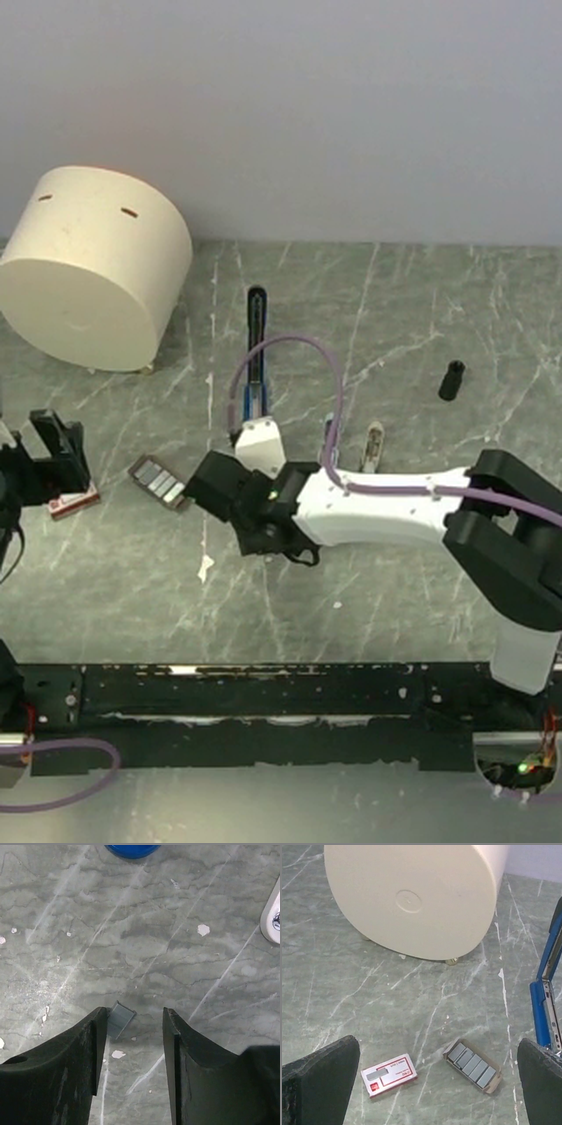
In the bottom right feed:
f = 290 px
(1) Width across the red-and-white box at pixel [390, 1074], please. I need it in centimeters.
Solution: I'd say 4 cm.
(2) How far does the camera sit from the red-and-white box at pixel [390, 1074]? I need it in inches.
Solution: 15 in.
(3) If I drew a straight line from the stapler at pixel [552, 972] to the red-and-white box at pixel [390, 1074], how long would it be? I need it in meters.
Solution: It comes to 0.32 m.
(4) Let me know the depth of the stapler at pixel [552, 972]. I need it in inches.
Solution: Roughly 20 in from the viewpoint.
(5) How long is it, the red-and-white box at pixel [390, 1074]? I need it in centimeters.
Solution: Roughly 7 cm at its longest.
